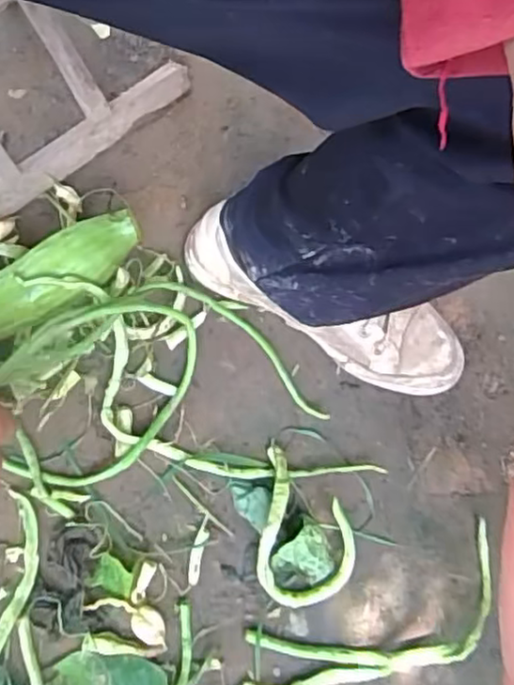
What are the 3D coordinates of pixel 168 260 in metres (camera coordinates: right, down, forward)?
(-0.079, -0.074, 0.573)

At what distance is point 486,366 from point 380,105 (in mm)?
381

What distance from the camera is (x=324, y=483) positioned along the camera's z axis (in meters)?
0.56

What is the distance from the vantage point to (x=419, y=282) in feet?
1.25

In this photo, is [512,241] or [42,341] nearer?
[512,241]

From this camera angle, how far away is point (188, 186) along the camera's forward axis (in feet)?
1.96

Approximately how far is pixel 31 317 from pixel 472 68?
1.309 ft

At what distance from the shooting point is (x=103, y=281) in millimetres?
524

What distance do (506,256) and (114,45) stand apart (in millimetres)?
463

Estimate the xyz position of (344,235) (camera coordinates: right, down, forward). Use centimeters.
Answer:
(5.0, -6.4, 38.6)

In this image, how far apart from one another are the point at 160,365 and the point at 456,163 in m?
0.34

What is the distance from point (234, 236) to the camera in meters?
0.49

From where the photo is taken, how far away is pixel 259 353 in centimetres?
57.1

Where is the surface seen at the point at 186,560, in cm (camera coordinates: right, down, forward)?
(-5.6, 15.8, 52.7)

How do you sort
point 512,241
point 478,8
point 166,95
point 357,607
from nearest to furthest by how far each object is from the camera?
1. point 478,8
2. point 512,241
3. point 357,607
4. point 166,95

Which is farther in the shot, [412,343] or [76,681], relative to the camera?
[412,343]

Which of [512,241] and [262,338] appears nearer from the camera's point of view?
[512,241]

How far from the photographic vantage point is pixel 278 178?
1.452 ft

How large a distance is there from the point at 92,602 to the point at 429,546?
256 millimetres

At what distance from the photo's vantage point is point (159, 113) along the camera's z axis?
604 mm

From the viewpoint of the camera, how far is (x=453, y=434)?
584mm

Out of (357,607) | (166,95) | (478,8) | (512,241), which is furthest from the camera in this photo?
(166,95)

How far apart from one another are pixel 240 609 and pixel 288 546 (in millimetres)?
60
